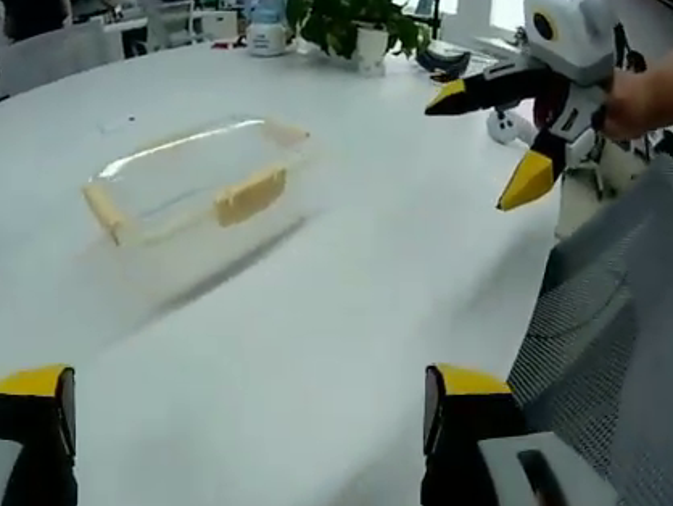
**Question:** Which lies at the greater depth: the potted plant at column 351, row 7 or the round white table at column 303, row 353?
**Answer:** I think the potted plant.

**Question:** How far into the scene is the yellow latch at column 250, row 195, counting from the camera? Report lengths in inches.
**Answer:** Roughly 8.6 in.

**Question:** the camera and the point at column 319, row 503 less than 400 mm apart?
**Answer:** Yes

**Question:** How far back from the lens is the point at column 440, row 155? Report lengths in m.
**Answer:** Close to 0.451 m.

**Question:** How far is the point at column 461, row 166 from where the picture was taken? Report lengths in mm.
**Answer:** Roughly 434 mm.

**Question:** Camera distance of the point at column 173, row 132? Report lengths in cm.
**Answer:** I'd say 41.7 cm.

